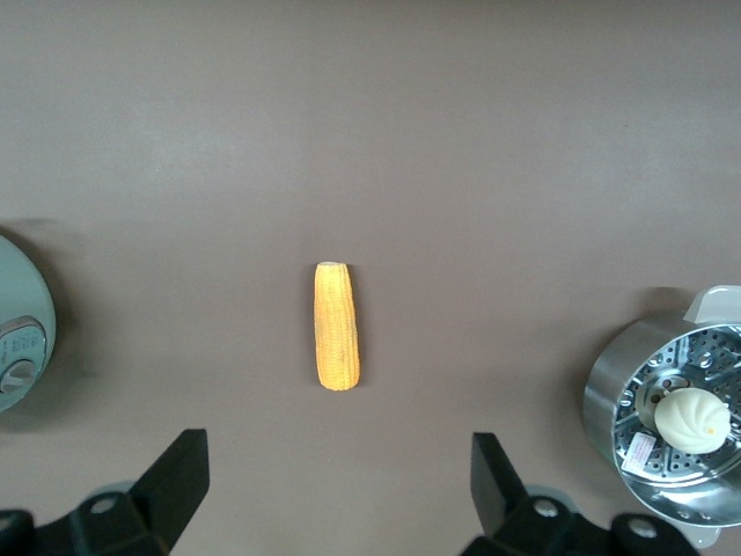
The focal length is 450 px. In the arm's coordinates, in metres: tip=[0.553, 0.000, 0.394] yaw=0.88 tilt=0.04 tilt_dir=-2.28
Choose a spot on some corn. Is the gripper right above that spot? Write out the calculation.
Corn: at (336, 330)
Where the gripper would land: (374, 291)
Gap right in the picture ≈ -0.043 m
Gap up in the picture ≈ -0.041 m
Picture right, in the arm's axes = (cos(yaw), sin(yaw)) = (cos(0.88), sin(0.88)) = (0.637, 0.771)
Picture up, in the arm's axes = (-sin(yaw), cos(yaw)) = (-0.771, 0.637)
Move = gap right × picture right + gap up × picture up = -0.043 × (0.637, 0.771) + (-0.041) × (-0.771, 0.637) = (0.004, -0.059) m
Goal = tip + move = (0.553, 0.000) + (0.004, -0.059) = (0.557, -0.059) m
Distance to move = √(0.004² + (-0.059)²) = 0.059 m
Lined up (within 0.02 m)? 0.059 ≥ 0.02, so no
